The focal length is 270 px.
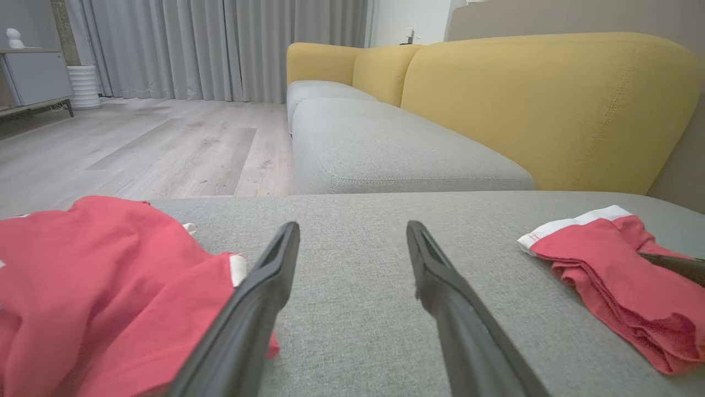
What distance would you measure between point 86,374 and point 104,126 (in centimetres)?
247.5

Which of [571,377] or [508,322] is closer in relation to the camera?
[571,377]

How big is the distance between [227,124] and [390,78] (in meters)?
1.339

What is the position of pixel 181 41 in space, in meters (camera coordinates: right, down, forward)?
(-1.807, -1.784, 2.755)

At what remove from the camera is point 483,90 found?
34.96 inches

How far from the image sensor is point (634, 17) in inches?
27.91

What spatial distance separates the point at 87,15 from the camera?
2449 mm

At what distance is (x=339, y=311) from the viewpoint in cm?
18.6

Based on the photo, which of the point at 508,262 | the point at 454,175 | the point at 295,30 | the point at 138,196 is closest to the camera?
the point at 508,262

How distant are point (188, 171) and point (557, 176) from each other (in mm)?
1452

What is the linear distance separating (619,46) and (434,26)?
143.8 cm

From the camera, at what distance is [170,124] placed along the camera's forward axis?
2.007 metres

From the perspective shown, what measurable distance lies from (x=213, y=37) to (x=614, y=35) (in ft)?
11.109

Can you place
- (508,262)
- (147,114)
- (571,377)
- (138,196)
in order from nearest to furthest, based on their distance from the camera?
(571,377)
(508,262)
(138,196)
(147,114)

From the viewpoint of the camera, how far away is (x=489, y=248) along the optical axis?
0.265 m

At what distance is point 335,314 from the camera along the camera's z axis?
7.21 inches

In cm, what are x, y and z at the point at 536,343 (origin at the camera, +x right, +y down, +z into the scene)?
(12.2, 8.9, 17.5)

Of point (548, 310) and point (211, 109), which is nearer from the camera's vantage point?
point (548, 310)

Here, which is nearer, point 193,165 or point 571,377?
point 571,377

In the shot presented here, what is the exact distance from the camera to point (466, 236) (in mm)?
281

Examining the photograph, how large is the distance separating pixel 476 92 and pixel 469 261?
0.879 meters

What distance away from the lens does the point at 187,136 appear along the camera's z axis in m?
1.773

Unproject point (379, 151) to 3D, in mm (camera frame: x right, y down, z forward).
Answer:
(62, -135, 615)
